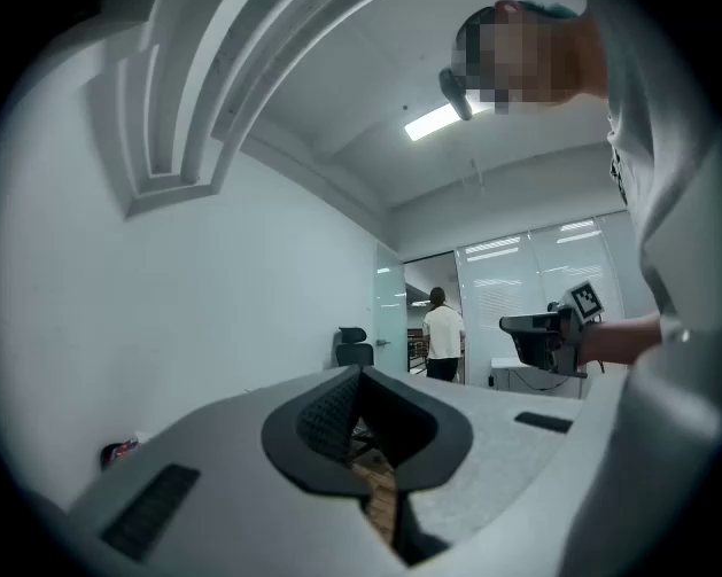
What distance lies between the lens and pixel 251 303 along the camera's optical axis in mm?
1124

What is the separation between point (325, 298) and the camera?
1672 mm

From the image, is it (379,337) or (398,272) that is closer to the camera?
(379,337)

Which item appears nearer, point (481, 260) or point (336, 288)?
point (336, 288)

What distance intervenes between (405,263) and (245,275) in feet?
8.62

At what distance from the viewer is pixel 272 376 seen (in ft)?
3.73

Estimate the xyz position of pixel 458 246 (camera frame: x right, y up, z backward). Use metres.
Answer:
(1.537, 0.666, -2.480)

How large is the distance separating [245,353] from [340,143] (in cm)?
241.6

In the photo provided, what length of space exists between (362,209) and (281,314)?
7.186 feet

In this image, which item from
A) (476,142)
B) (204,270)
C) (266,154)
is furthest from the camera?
(476,142)

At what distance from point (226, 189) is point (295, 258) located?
0.80 m

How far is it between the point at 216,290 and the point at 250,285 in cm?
24.5

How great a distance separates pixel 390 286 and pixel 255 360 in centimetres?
203.6

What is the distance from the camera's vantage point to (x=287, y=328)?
131.4cm

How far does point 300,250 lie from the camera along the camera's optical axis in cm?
151.7

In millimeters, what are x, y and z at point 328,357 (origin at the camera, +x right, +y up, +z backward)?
(-306, -660, -1583)

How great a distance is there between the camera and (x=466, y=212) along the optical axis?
2454 mm

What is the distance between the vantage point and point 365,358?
64.93 inches

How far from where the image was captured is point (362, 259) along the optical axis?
2.23 metres

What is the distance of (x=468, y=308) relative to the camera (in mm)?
2246

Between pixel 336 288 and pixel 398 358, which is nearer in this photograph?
pixel 336 288

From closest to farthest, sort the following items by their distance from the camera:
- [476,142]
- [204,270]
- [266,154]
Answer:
[204,270] → [266,154] → [476,142]

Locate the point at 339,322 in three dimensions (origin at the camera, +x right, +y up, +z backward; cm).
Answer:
(-22.5, -35.7, -176.3)
